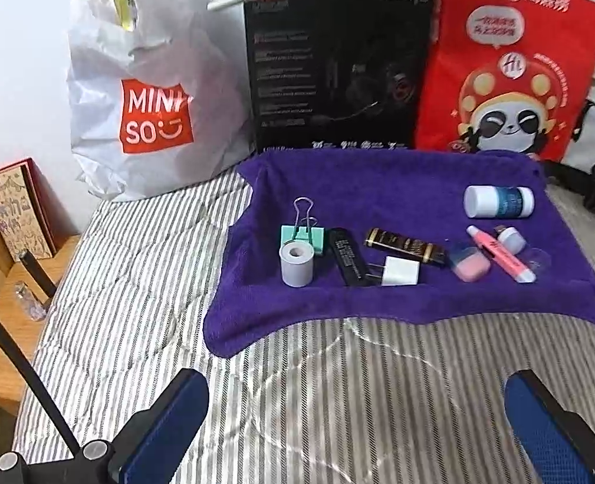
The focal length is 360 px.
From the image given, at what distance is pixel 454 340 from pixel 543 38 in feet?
1.211

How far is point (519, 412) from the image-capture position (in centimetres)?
8.7

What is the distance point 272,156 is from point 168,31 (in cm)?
19.0

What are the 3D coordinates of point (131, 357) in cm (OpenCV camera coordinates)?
(-15.1, 9.8, 28.8)

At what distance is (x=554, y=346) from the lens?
25.1 cm

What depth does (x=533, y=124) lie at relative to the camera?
384 millimetres

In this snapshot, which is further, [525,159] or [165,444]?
[525,159]

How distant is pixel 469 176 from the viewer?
1.317ft

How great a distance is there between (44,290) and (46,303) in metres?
0.025

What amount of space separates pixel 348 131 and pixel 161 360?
340 millimetres

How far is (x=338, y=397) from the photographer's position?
25.1cm

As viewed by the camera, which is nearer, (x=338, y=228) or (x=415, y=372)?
(x=415, y=372)

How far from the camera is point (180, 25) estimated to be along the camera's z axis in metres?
0.295

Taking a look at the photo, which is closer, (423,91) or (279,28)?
(279,28)

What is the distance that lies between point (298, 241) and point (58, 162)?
21.79 inches

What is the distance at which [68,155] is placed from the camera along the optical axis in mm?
574

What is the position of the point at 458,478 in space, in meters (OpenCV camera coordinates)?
(0.106, 0.163, 0.192)

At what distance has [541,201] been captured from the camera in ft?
1.138

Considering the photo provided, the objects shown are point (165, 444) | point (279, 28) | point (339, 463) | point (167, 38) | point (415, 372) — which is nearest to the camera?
point (165, 444)

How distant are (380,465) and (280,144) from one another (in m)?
0.382

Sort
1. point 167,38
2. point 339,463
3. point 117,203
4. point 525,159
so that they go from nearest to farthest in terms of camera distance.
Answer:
point 339,463 → point 167,38 → point 525,159 → point 117,203

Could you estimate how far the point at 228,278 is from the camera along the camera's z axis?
0.301 metres

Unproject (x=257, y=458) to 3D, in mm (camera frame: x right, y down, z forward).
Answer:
(-34, 151, 222)
